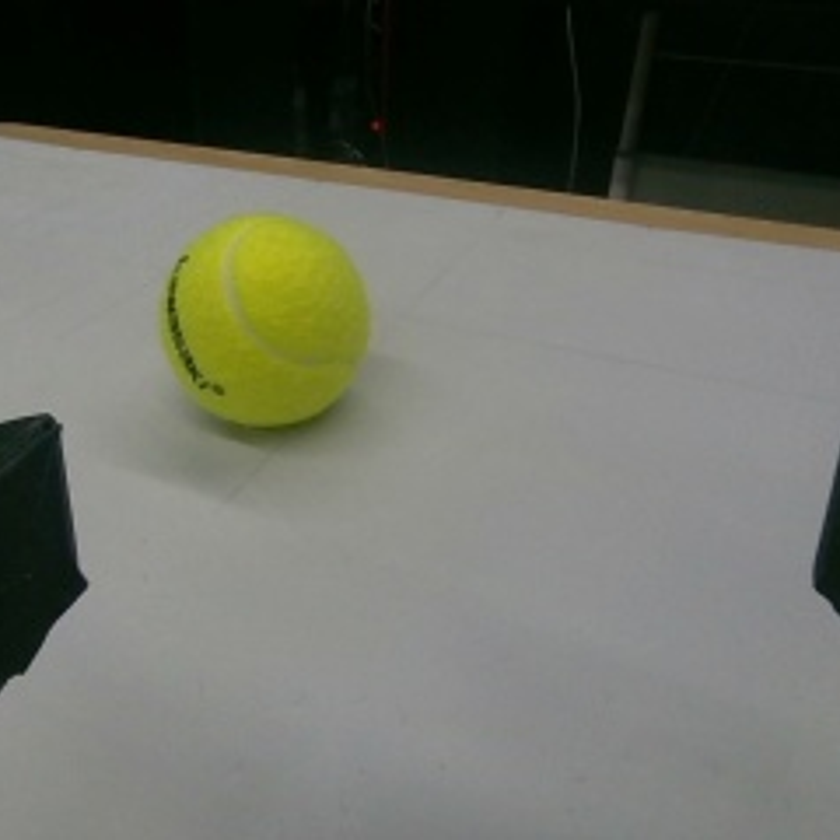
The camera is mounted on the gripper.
For a 3 centimetres opening, is the tennis ball located at <264, 313> narrow enough? -> No
What's the range from the camera to the tennis ball located at <264, 313>? -> Approximately 21.2 centimetres
